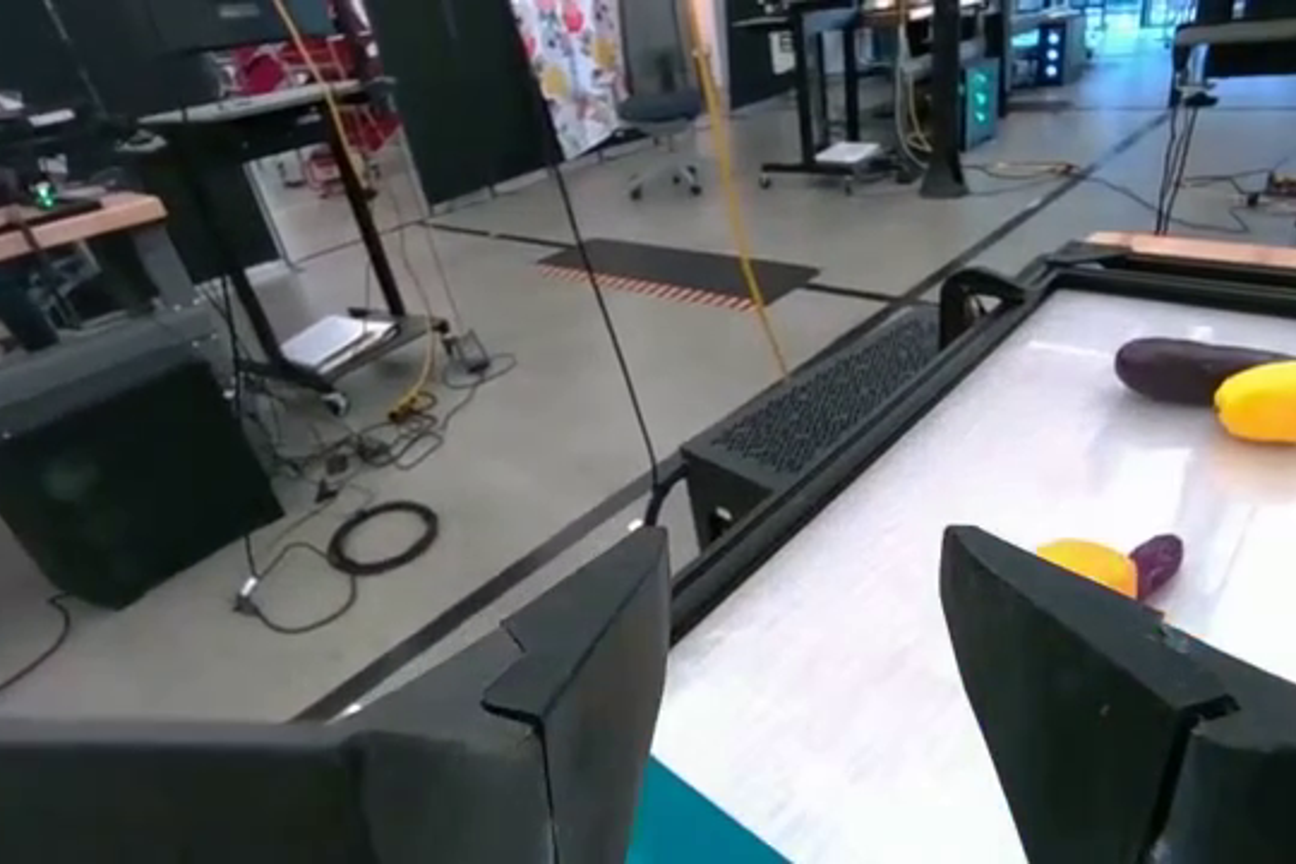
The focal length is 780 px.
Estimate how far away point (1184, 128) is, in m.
1.311
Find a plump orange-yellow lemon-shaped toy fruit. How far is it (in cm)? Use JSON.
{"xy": [1282, 404], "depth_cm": 45.9}
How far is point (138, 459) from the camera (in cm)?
190.8
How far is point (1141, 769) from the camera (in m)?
0.063
